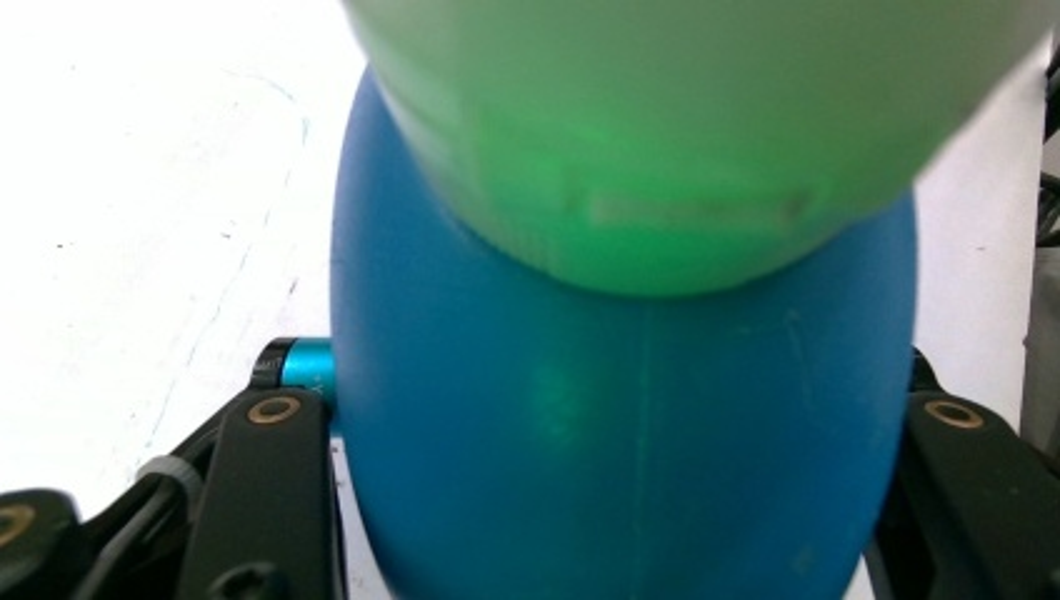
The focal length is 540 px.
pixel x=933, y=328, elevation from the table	0 mm.
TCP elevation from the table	95 mm.
